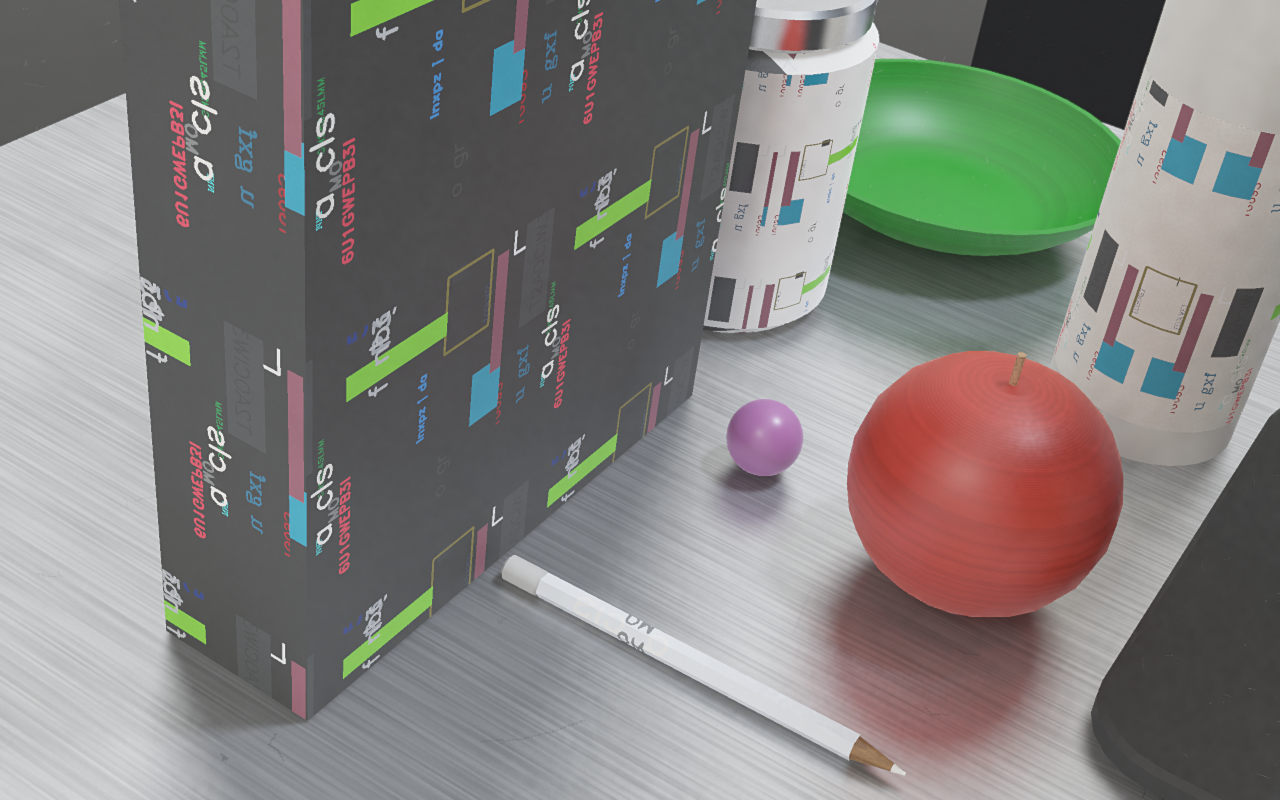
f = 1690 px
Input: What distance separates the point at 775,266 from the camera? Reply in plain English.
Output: I'd estimate 60.6 centimetres.
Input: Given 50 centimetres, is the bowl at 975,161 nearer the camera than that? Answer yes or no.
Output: No.
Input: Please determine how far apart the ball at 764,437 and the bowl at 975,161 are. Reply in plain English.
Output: Just about 26.3 centimetres.
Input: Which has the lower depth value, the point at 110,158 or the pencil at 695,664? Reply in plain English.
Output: Pretty sure it's the pencil at 695,664.
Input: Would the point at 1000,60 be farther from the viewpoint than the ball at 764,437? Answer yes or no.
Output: Yes.
